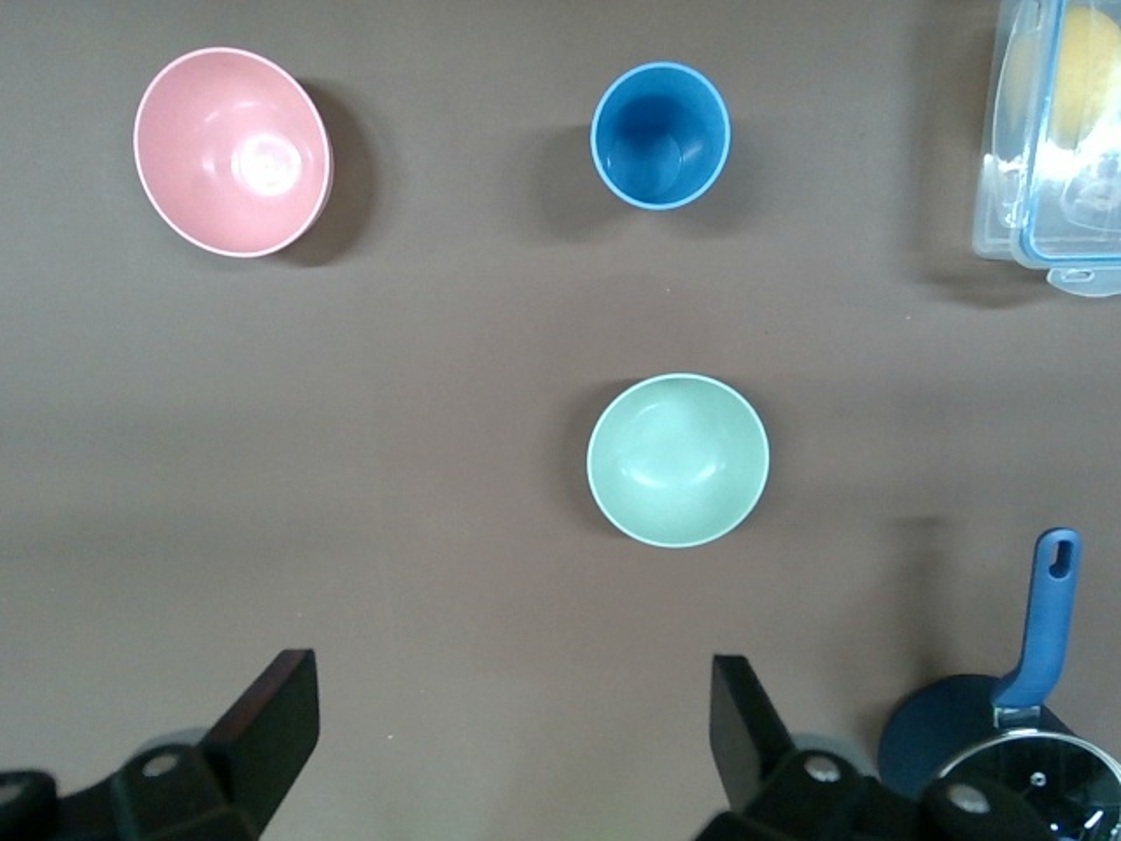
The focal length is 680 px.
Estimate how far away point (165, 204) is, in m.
0.48
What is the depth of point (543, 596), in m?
0.59
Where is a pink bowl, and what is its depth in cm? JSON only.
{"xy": [232, 148], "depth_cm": 49.9}
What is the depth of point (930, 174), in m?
0.51
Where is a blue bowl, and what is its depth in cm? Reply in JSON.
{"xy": [659, 123], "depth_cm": 48.6}
